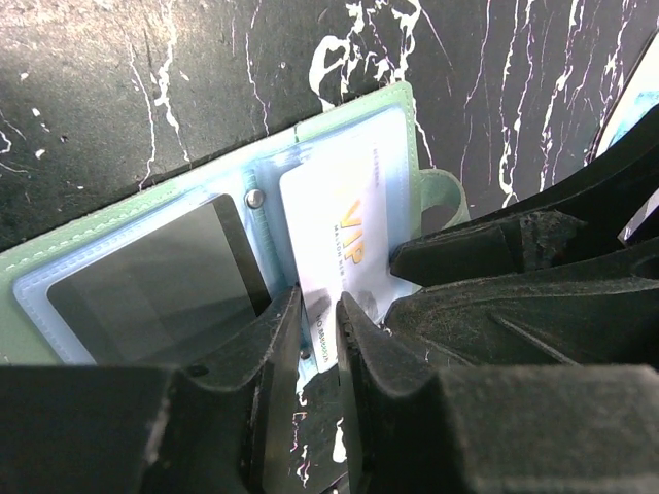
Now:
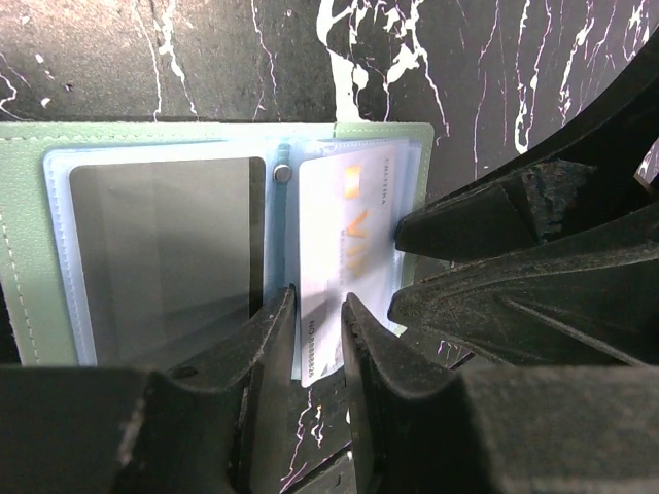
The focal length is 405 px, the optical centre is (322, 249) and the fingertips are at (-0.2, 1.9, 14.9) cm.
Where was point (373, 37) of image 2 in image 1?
[363, 86]
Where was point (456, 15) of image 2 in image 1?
[443, 65]
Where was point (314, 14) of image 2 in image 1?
[307, 66]
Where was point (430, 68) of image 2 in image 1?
[419, 114]
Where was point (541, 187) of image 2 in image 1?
[535, 234]
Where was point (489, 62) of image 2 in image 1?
[475, 107]
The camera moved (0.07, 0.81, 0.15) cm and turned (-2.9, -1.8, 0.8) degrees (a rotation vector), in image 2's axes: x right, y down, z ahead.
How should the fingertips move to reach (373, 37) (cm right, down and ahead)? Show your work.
Same point in image 1: (363, 86)
Lens distortion: small
Corrected for the turn = (363, 86) rotated by (2.9, 1.8, -0.8) degrees = (374, 60)
Shift in y = 60 − 37 = 23 px
Pixels from centre = 60 − 249 = -189 px
Depth = (focal length × move down − pixels from centre × move ahead) ÷ shift = (405 × 0.81 − (-189) × 0.15) ÷ 23 = (328.05 − (-28.35)) ÷ 23 = 356.4 ÷ 23 = 15.5 cm
Right of the camera = (x − centre x) × depth ÷ focal length = (373 − 322) × 15.5 ÷ 405 = 2.0 cm
Down from the camera = (y − centre y) × depth ÷ focal length = (37 − 249) × 15.5 ÷ 405 = -8.1 cm
From the fingertips = (right, down, depth) − fingertips = (2.0, -8.1, 15.5) − (-0.2, 1.9, 14.9) = (2.2, -10.0, 0.6) cm
If I closed now, would that point be between the fingertips? no
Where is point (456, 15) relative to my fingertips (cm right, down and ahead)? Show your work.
Same point in image 1: (443, 65)
Lens distortion: small
Corrected for the turn = (443, 65) rotated by (2.9, 1.8, -0.8) degrees = (457, 36)
Shift in y = 36 − 15 = 21 px
Pixels from centre = 36 − 249 = -213 px
Depth = (focal length × move down − pixels from centre × move ahead) ÷ shift = (405 × 0.81 − (-213) × 0.15) ÷ 21 = (328.05 − (-31.95)) ÷ 21 = 360 ÷ 21 = 17.1 cm
Right of the camera ≈ 5.8 cm
Down from the camera ≈ -10.0 cm
From the fingertips = (right, down, depth) − fingertips = (5.8, -10.0, 17.1) − (-0.2, 1.9, 14.9) = (6.0, -11.9, 2.2) cm
If I closed now, would that point be between the fingertips? no
